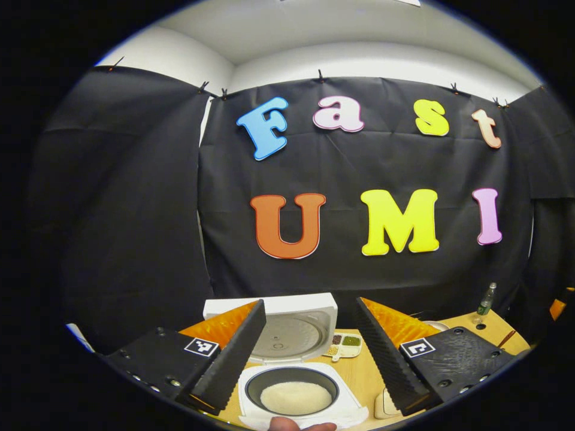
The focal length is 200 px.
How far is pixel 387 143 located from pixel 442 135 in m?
0.275

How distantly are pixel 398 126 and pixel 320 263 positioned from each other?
2.385ft

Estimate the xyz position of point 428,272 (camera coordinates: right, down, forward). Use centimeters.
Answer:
(56.1, 26.7, 58.4)

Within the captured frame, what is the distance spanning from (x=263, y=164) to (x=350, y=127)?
0.407 meters

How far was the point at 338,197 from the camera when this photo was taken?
0.711 meters

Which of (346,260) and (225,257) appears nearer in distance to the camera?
(346,260)

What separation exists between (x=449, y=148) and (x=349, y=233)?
2.024ft

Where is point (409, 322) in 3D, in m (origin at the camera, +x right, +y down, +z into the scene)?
(0.073, 0.077, 0.082)

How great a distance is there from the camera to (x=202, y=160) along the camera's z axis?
81.0 centimetres

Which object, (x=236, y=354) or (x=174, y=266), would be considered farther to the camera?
(x=174, y=266)

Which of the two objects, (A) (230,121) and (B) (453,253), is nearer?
(B) (453,253)

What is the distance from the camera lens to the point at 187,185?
74.9 centimetres

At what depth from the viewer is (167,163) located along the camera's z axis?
651 millimetres

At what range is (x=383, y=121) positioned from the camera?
64.1 centimetres

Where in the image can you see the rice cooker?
[300,392]

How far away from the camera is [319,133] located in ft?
2.399

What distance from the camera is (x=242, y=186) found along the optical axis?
2.642ft

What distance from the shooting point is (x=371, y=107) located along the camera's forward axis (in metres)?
0.654
